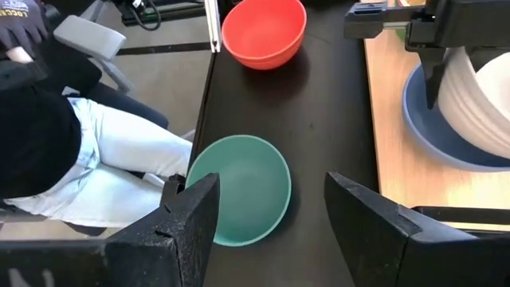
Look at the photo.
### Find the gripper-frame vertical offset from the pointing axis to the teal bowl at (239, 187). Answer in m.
down by 0.149

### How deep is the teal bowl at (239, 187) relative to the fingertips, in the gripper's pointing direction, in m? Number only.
0.259

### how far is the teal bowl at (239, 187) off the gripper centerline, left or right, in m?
left by 0.033

